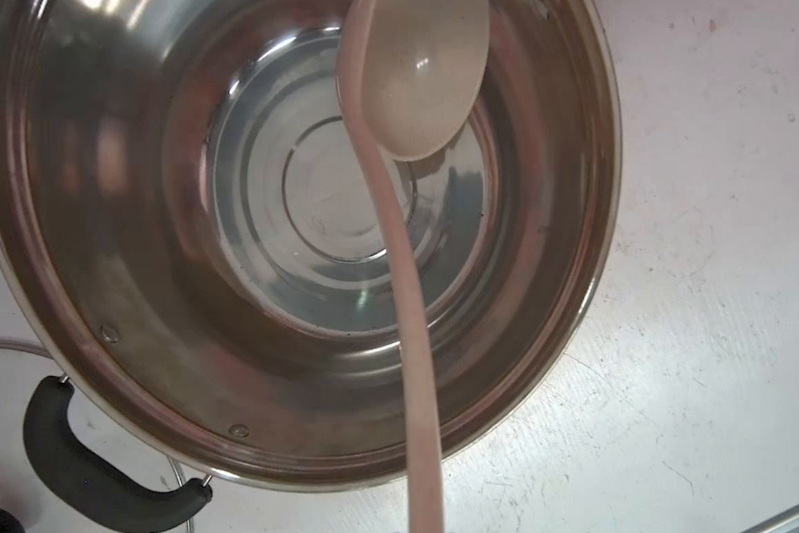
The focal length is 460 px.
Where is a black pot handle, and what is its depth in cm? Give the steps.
Pixel: (139, 511)
Endpoints: (26, 412), (182, 523)
Apparent size = sqrt((182 - 26)^2 + (523 - 412)^2) = 191 px
Real size ≈ 8.0 cm
Depth = focal length * real size / apparent size = 460 * 8.0 / 191 = 19.3 cm
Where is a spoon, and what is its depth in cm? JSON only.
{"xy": [414, 44], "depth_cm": 22.4}
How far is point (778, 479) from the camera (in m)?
0.35
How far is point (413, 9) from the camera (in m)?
0.21
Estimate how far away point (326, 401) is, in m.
0.26
